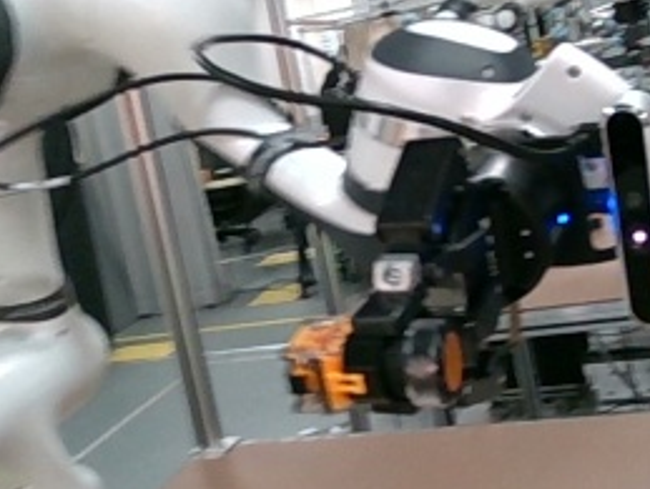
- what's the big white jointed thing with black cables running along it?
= a robot arm
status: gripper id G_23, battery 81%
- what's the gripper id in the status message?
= G_23
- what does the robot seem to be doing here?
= it seems to be holding or moving an orange and black part above the table.
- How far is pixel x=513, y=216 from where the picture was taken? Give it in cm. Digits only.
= 50.5
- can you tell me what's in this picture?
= a white robot arm with a black gripper holds an orange and black object above a brown tabletop, with a cluttered workspace behind it.
